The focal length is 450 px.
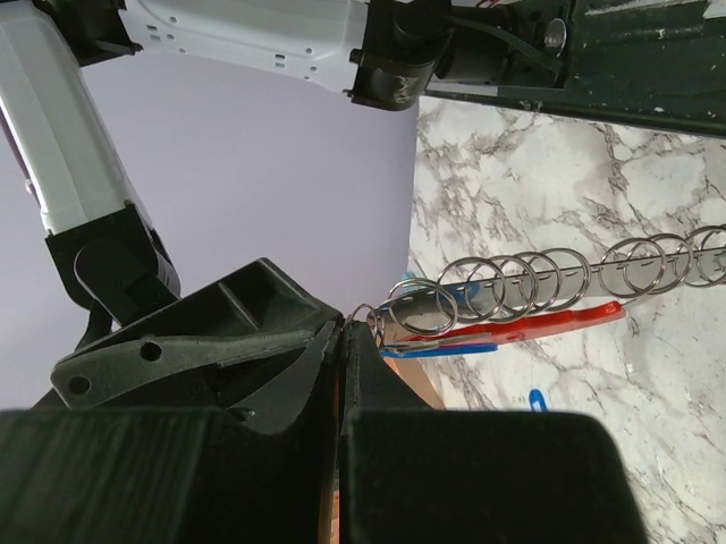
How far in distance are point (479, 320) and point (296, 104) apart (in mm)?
604

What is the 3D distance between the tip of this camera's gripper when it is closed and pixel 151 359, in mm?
81

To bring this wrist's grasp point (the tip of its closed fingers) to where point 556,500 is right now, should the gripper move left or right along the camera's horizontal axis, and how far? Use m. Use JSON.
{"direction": "right", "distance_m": 0.020}

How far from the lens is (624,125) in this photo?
29.6 cm

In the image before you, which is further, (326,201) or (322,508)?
(326,201)

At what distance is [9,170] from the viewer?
55.8 centimetres

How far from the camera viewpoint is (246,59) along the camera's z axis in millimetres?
372

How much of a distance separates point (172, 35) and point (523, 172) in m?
0.322

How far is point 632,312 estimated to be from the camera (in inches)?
11.67

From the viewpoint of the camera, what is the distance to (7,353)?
0.660m

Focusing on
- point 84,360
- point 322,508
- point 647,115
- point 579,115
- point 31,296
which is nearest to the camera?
point 322,508

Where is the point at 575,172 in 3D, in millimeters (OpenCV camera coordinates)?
(162, -82, 344)

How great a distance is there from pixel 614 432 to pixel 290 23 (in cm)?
39.4

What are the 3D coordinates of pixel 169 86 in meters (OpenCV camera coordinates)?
(-0.279, -0.270, 0.622)

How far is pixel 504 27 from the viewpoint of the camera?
0.384 m

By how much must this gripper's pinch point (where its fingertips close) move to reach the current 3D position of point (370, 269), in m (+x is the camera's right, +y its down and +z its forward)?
(0.013, -0.035, 0.669)

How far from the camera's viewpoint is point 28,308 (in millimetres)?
638

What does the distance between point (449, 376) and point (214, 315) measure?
1.509ft

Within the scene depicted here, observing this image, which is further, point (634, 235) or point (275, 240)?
point (275, 240)

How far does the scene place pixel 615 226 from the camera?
308 mm

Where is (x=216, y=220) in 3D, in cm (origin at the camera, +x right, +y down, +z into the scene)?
(-24.6, -9.4, 72.3)

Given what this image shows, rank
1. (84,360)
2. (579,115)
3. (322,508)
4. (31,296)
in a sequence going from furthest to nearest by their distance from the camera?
(31,296) → (579,115) → (84,360) → (322,508)

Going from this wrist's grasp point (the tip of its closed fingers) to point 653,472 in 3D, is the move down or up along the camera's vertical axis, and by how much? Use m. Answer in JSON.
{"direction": "down", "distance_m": 0.108}

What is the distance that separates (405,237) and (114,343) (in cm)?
65.5

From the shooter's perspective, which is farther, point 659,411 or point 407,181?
point 407,181

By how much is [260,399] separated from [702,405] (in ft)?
0.900

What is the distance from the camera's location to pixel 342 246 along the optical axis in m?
0.788
